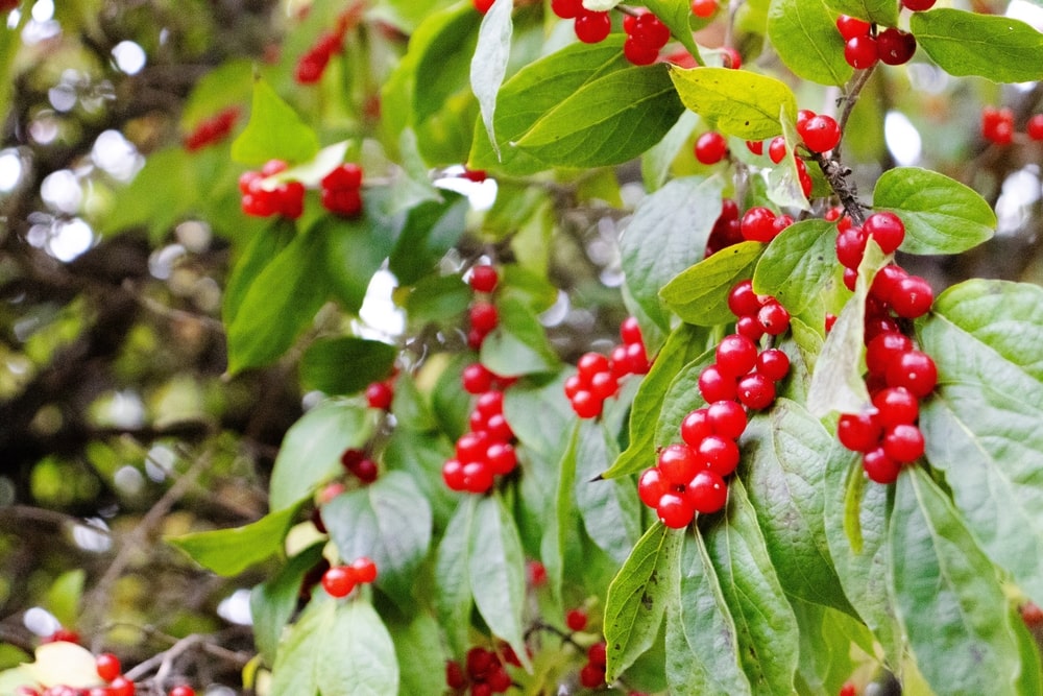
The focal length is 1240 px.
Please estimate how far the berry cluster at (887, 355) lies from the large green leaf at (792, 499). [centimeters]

3.6 cm

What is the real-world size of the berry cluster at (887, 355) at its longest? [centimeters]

4.9 cm

